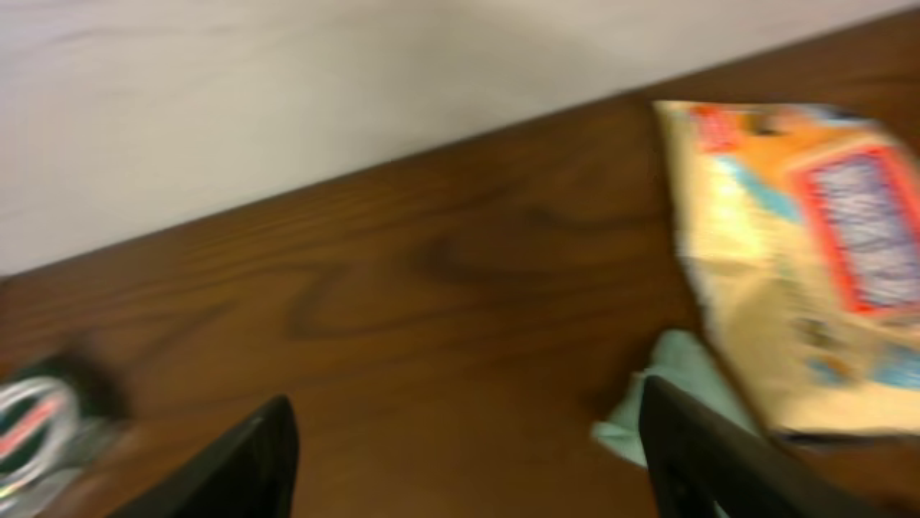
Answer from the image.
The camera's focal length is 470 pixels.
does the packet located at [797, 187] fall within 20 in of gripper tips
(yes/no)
Yes
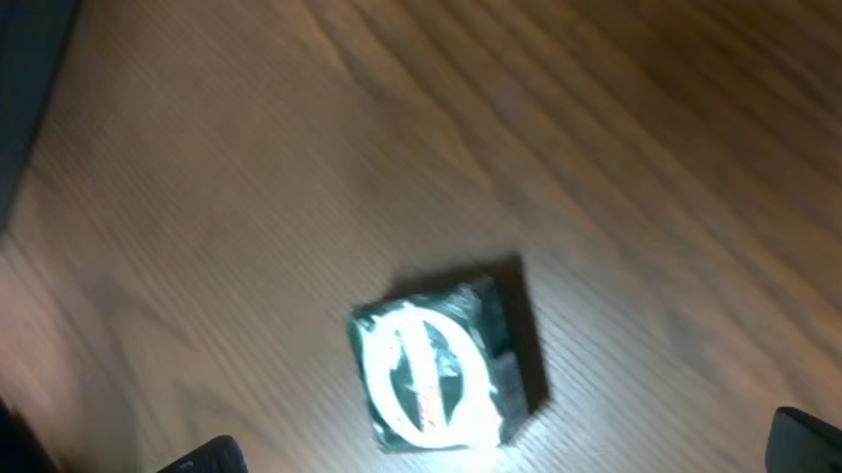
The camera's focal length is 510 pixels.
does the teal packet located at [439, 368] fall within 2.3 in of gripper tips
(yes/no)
No
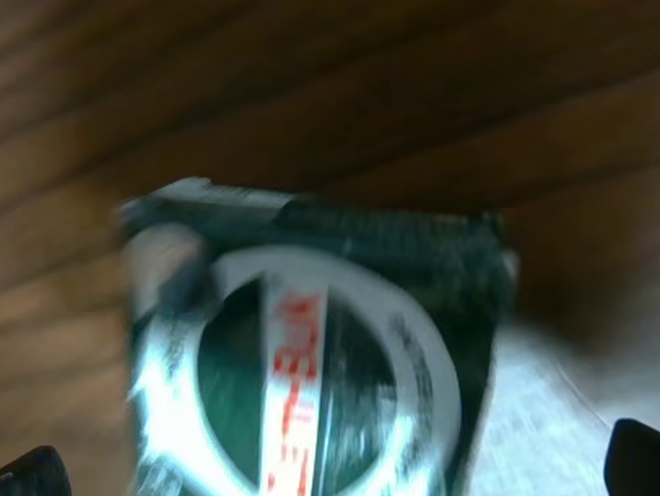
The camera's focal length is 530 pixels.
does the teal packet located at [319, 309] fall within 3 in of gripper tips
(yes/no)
Yes
